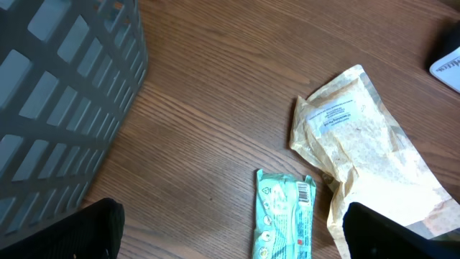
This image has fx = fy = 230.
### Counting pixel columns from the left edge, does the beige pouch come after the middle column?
Yes.

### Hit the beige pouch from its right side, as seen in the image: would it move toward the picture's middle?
Yes.

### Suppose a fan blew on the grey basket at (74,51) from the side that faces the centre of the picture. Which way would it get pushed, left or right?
Left.

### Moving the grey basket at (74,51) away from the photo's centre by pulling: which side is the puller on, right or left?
Left.

